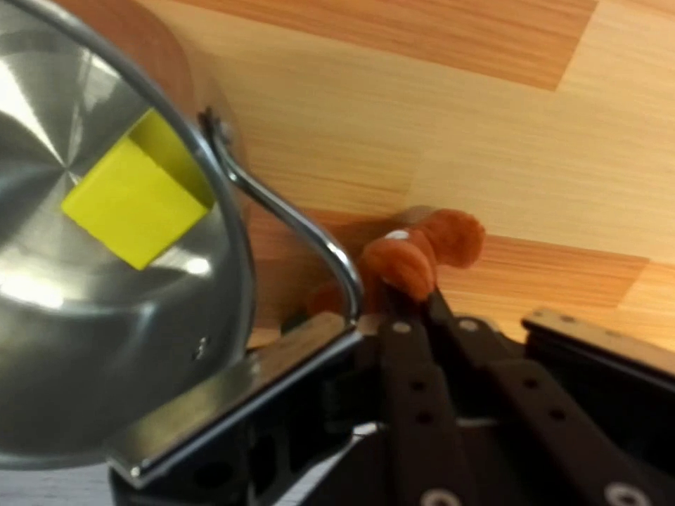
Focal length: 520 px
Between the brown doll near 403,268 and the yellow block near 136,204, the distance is 8.4 cm.
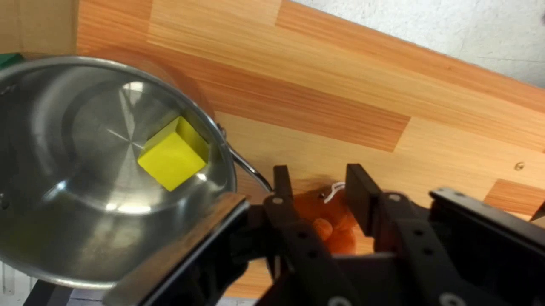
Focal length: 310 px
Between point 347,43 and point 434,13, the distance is 74.7 cm.
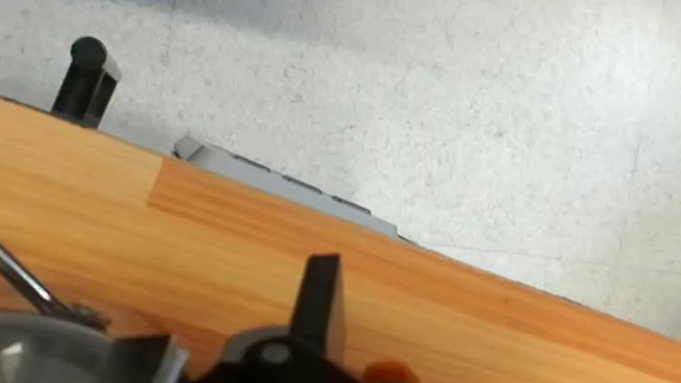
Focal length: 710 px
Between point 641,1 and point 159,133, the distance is 63.5 cm.
